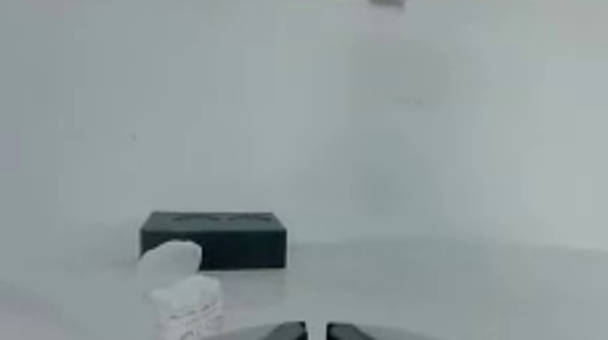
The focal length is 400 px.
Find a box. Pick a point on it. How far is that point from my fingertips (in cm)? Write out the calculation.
Where the fingertips would meet: at (344, 315), depth ≈ 11.0 cm
Box: at (213, 237), depth ≈ 62.3 cm
Ahead = object depth - fingertip depth = 62.3 - 11.0 = 51.3 cm
Right of the fingertips ≈ -17.5 cm
Down from the fingertips ≈ 11.9 cm
Total distance = √(ahead² + right² + down²) = √(51.3² + (-17.5)² + 11.9²) = 55.5 cm
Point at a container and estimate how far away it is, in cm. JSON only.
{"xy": [187, 304], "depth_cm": 34.3}
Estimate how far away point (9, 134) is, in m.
0.659
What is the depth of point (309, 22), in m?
0.813
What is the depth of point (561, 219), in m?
1.003
